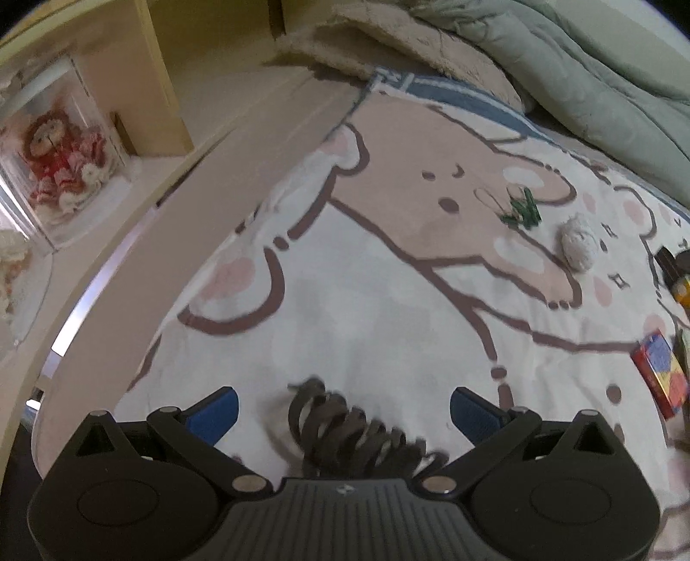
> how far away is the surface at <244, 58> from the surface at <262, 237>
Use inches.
20.4 in.
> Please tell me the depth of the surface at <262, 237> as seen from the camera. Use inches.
10.0 in.
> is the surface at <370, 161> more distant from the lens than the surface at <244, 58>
No.
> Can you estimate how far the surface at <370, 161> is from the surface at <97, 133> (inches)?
13.3 in.
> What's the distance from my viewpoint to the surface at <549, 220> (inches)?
12.4 in.
